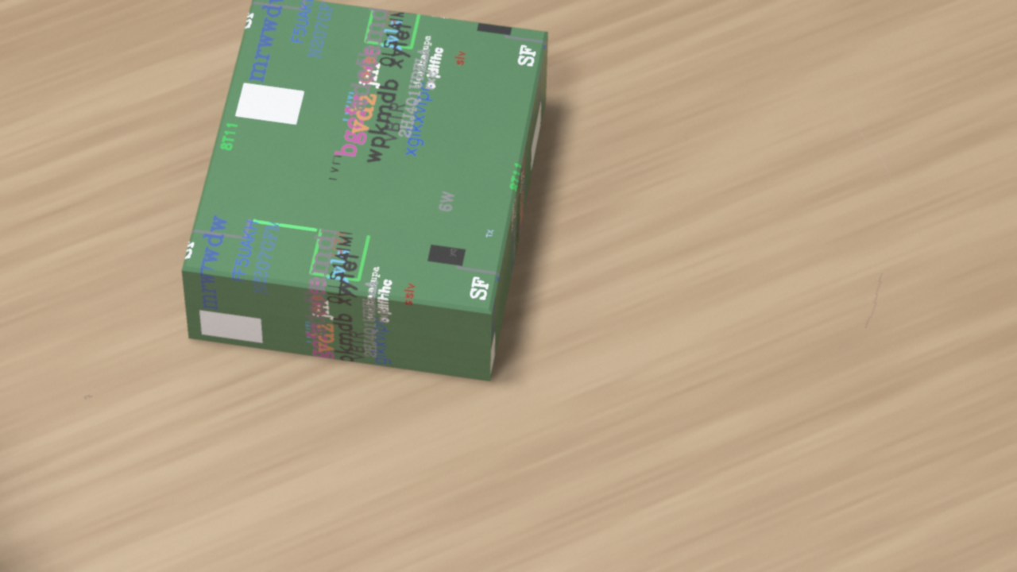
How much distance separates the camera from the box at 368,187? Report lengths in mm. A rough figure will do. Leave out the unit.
865
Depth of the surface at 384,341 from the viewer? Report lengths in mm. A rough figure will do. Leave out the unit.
862
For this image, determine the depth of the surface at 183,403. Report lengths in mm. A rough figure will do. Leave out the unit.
865
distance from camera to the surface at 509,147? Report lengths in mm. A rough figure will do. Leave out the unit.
872
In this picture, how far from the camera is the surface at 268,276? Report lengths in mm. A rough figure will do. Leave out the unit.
850
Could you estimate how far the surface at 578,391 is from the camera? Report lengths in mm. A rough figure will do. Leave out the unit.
868
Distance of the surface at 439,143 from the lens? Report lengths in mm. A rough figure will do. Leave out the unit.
872
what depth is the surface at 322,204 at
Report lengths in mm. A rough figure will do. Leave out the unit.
862
